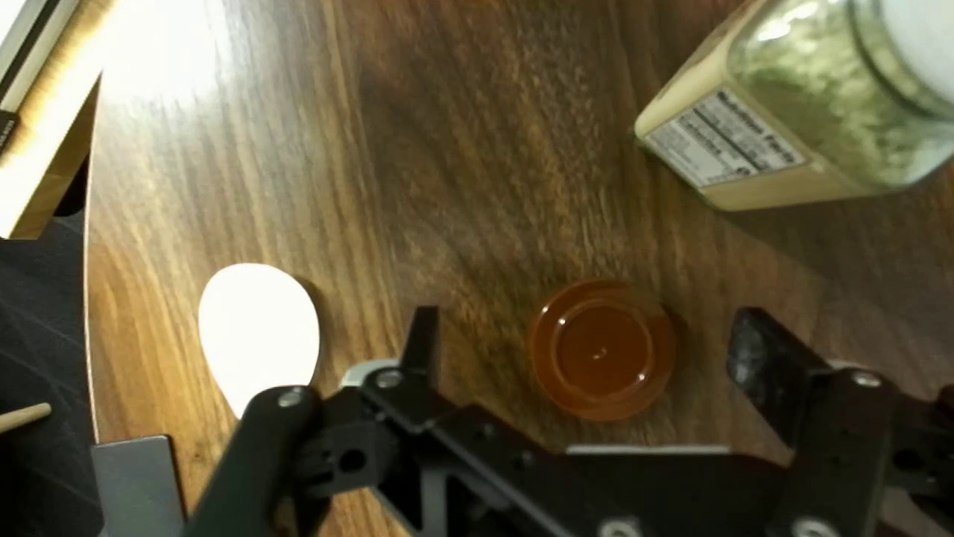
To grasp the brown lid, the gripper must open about 44 mm.
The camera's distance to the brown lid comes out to 166 mm.
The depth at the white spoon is 172 mm.
